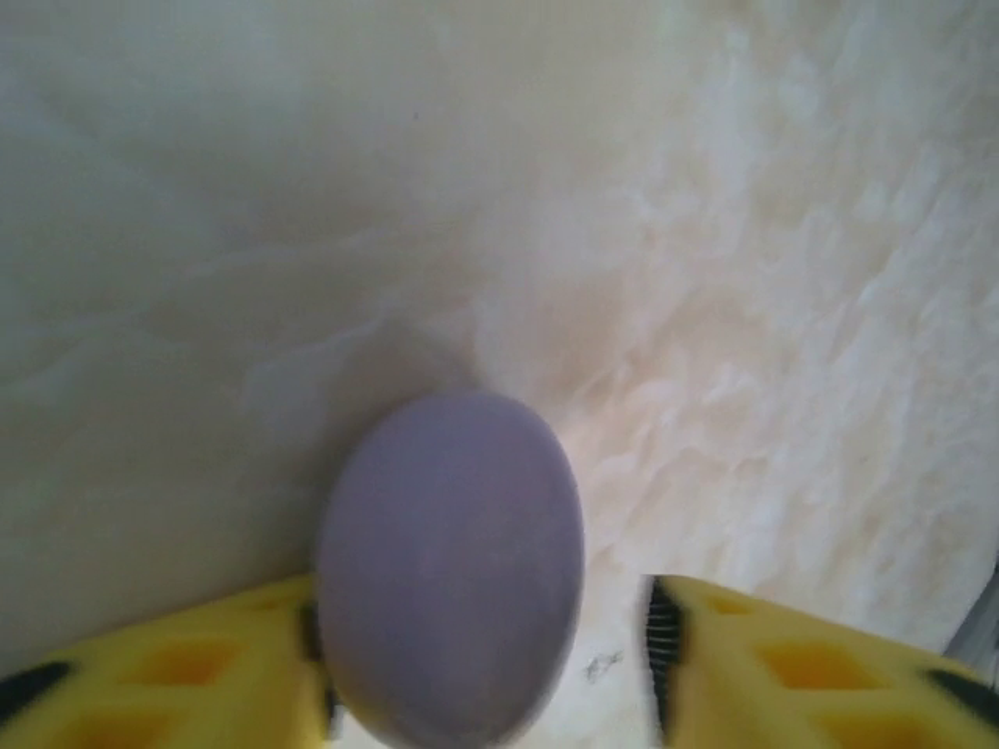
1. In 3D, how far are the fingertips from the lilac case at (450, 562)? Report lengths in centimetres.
2.4 cm
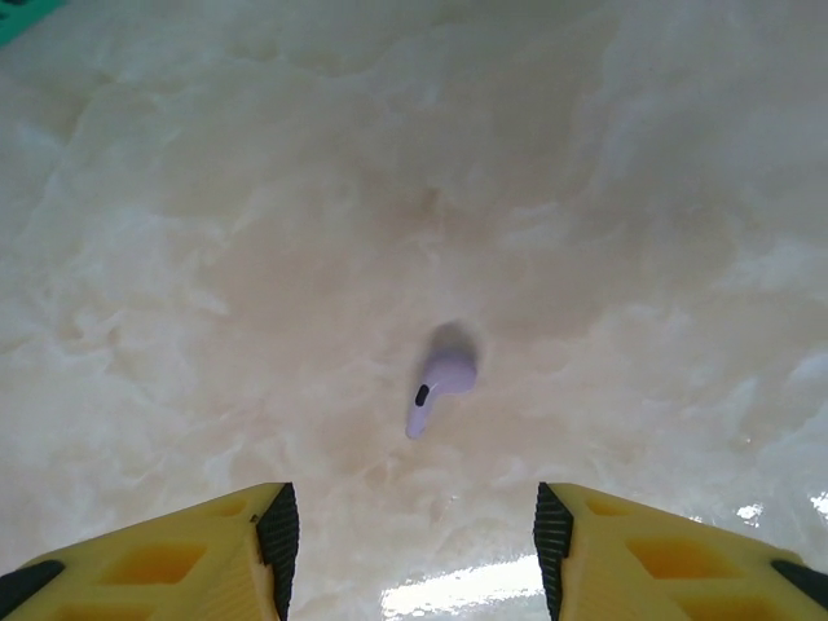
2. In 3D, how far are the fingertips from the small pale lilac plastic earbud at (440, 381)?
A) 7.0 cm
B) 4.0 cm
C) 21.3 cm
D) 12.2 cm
A) 7.0 cm
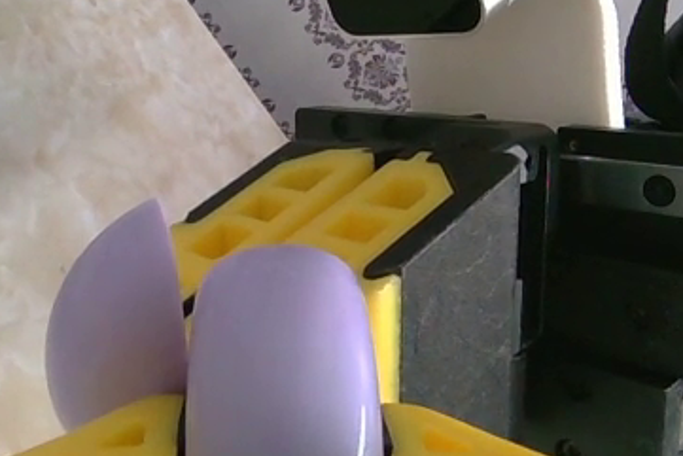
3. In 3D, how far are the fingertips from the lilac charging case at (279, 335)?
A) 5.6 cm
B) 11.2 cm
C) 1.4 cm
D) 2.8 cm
D) 2.8 cm
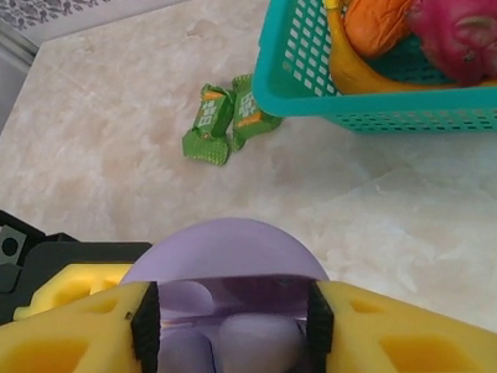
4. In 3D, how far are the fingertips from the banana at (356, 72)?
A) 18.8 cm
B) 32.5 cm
B) 32.5 cm
